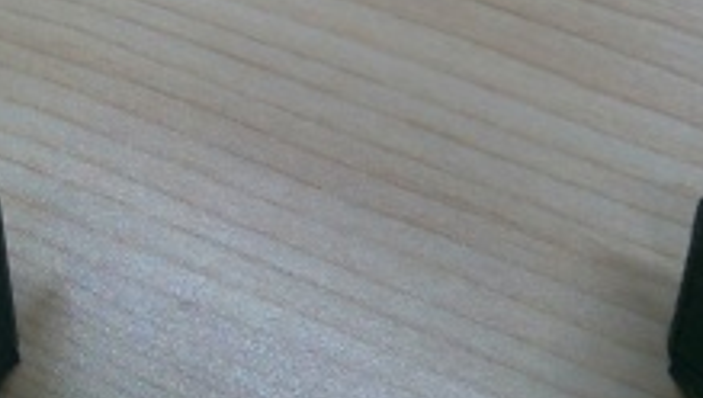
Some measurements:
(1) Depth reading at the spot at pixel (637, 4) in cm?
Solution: Somewhere near 12.8 centimetres.
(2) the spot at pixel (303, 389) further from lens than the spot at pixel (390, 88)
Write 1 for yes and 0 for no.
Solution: 0
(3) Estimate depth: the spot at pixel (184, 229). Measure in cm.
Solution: Its depth is about 10.2 centimetres.
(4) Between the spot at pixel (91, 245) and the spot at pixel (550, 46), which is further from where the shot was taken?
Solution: The spot at pixel (550, 46), I'd say.
